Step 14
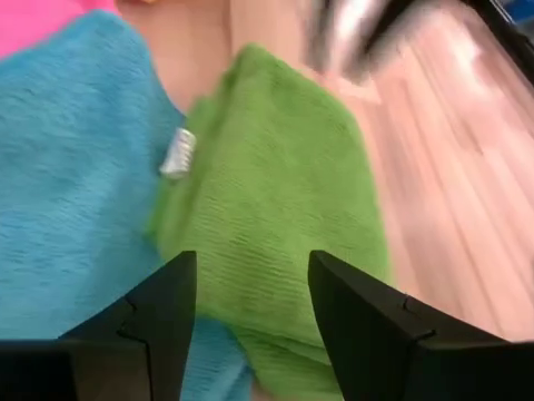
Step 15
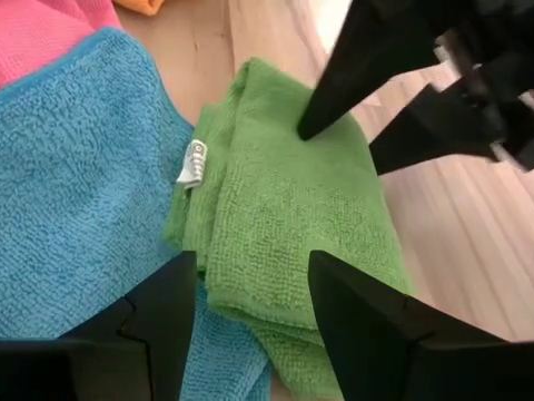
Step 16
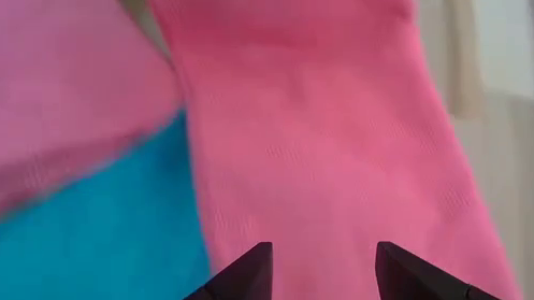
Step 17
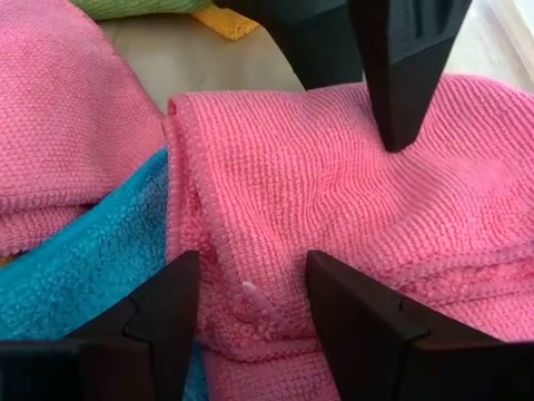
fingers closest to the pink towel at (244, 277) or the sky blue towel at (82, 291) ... pink towel
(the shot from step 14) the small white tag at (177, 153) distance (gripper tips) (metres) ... 0.08
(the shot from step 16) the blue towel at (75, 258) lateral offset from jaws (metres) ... left 0.10
